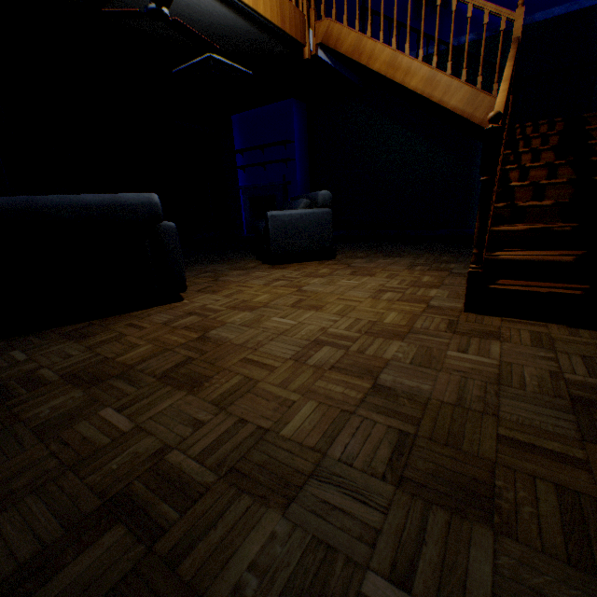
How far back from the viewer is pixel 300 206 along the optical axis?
4496mm

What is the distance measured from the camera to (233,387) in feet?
4.83

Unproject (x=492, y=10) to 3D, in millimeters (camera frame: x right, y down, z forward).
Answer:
(2372, -3527, 3658)

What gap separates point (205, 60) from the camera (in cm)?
493

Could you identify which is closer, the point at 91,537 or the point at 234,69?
the point at 91,537

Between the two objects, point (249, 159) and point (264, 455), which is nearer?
point (264, 455)

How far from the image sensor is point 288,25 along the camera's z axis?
4.31 metres

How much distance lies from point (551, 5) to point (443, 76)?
2.80m

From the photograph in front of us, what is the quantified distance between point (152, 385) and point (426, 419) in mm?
1304

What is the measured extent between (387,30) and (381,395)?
7748mm

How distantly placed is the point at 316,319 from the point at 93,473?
5.13 ft

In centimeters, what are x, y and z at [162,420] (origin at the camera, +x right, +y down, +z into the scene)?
(-58, 52, 127)

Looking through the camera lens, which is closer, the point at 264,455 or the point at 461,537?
the point at 461,537

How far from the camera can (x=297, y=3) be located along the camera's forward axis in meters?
6.61

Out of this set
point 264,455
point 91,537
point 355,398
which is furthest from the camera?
point 355,398

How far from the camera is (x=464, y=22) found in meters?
5.45

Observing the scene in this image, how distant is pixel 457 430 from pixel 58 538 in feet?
4.29

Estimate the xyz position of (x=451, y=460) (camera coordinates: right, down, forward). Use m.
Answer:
(0.51, 0.54, 1.00)

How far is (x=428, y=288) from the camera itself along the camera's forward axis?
286cm

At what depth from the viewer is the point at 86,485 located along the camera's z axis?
984 millimetres

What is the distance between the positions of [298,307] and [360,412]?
1399mm

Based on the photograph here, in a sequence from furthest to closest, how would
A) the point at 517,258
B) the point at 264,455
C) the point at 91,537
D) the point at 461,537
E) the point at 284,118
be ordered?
1. the point at 284,118
2. the point at 517,258
3. the point at 264,455
4. the point at 91,537
5. the point at 461,537

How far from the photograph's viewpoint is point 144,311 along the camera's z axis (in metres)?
2.70
